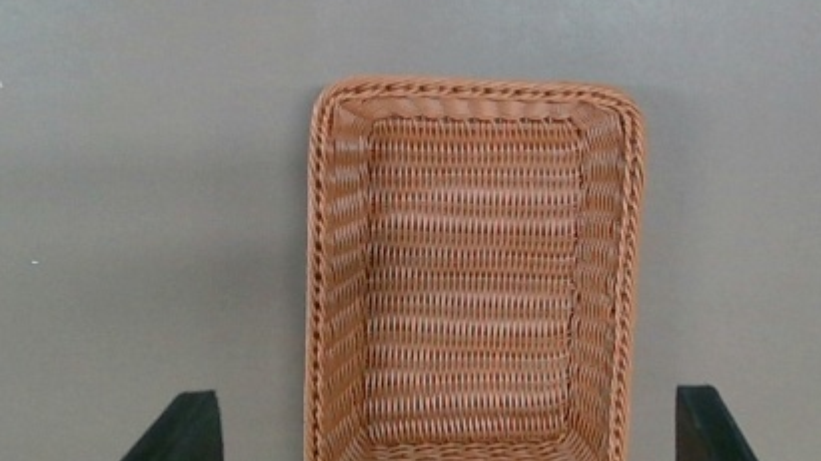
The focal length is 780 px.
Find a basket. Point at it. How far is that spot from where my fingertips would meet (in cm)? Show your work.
Where the fingertips would meet: pixel (449, 402), depth ≈ 16.4 cm
Basket: pixel (476, 206), depth ≈ 62.4 cm
Forward = object depth − fingertip depth = 62.4 − 16.4 = 46.0 cm
Right of the fingertips ≈ -0.8 cm
Down from the fingertips ≈ 0.9 cm
Straight-line distance = √(forward² + right² + down²) = √(46.0² + (-0.8)² + 0.9²) = 46.0 cm
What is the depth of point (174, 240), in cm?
61.8
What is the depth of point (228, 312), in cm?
62.4
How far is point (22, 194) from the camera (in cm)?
61.2
